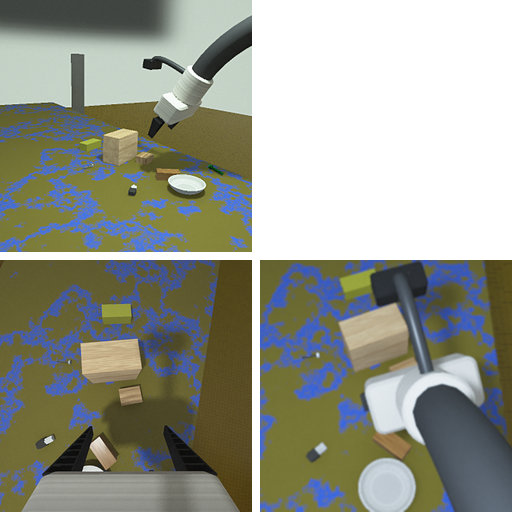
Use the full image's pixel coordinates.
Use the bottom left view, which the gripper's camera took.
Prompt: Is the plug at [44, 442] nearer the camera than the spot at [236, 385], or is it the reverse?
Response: plug at [44, 442]

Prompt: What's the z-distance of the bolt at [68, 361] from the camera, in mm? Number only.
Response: 266

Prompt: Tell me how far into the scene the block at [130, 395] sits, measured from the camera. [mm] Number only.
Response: 249

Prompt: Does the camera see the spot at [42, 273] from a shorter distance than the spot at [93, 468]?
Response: no

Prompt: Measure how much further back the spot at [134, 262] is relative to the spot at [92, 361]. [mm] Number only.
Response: 141

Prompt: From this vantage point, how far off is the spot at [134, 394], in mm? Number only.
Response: 250

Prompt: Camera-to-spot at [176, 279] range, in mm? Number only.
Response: 331

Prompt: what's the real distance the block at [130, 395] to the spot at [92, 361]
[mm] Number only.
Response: 106

